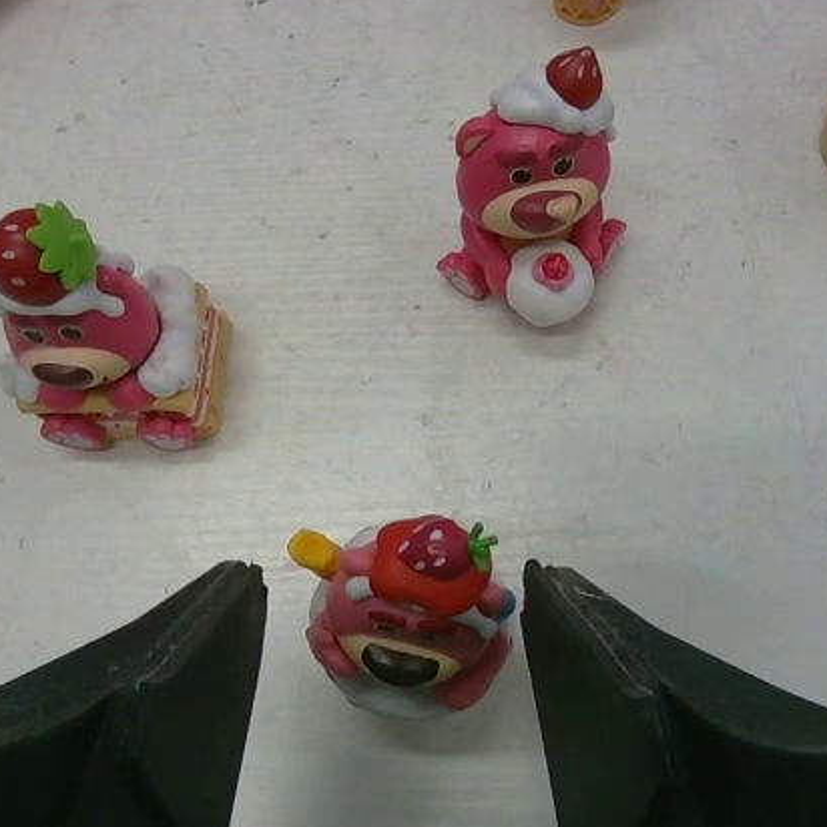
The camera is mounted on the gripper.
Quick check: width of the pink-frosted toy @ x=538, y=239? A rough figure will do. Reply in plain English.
From the image, the width of the pink-frosted toy @ x=538, y=239 is estimated at 3 centimetres.

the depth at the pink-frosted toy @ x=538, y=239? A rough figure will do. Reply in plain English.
The camera sees the pink-frosted toy @ x=538, y=239 at a depth of 20 centimetres.

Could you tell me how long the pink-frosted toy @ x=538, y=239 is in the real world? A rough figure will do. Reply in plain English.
End to end, the pink-frosted toy @ x=538, y=239 spans about 6 centimetres.

